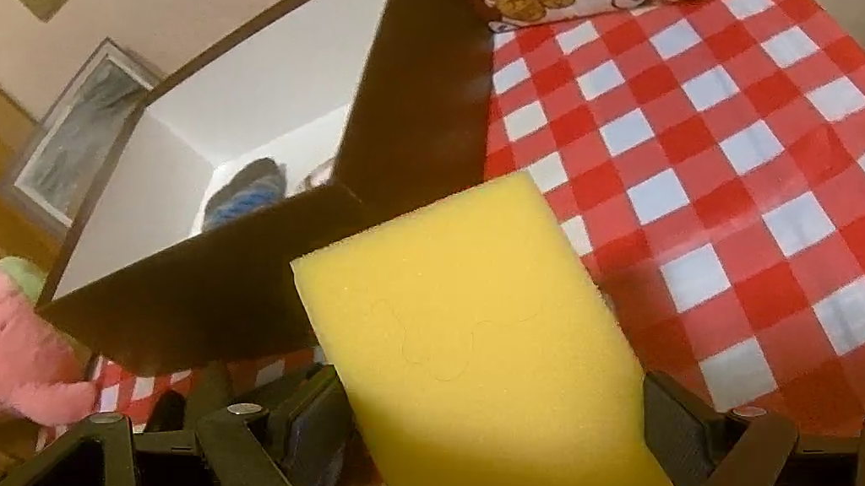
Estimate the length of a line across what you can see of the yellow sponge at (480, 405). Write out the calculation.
True size ~ 6.1 cm
Endpoints: (374, 455), (624, 339)
Size in pixels = sqrt((624 - 374)**2 + (455 - 339)**2) = 276 px
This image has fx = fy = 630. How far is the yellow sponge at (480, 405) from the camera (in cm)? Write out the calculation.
Depth = focal length * true size / size in pixels = 630 * 6.1 / 276 = 13.9 cm
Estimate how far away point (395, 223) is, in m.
0.152
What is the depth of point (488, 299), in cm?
14.3
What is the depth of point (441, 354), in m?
0.139
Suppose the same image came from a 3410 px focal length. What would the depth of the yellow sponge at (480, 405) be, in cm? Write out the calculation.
Depth = focal length * true size / size in pixels = 3410 * 6.1 / 276 = 75.4 cm
